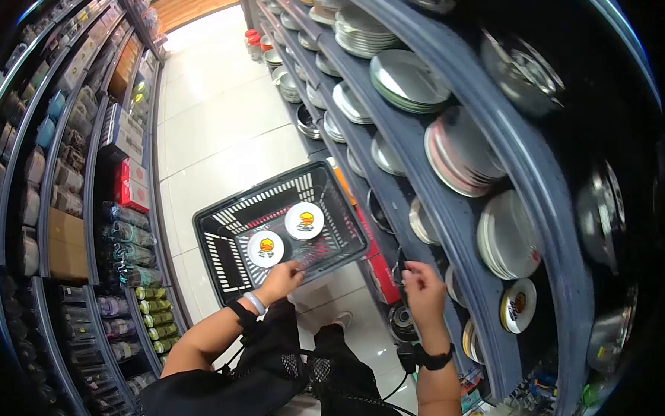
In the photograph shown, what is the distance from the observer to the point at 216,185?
2089 mm

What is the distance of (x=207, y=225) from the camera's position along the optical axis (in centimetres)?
98.8

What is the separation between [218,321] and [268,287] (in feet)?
0.44

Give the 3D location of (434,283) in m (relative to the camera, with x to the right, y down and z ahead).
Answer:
(0.163, 0.122, 0.326)

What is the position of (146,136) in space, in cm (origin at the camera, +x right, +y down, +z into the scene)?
(-147.7, -54.6, 130.9)

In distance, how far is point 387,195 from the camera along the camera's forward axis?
27.58 inches

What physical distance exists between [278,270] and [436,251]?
0.47 meters

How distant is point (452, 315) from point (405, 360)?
39.4 cm

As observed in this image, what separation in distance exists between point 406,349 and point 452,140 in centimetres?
38.7

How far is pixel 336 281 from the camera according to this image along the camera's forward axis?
1259 mm

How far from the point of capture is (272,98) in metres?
2.14

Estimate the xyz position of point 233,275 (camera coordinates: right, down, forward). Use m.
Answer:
(-0.329, 0.231, 0.696)

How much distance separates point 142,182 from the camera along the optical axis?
112.9 centimetres

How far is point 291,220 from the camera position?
2.522 ft

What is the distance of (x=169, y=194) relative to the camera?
55.03 inches

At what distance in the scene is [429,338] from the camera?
1.008ft
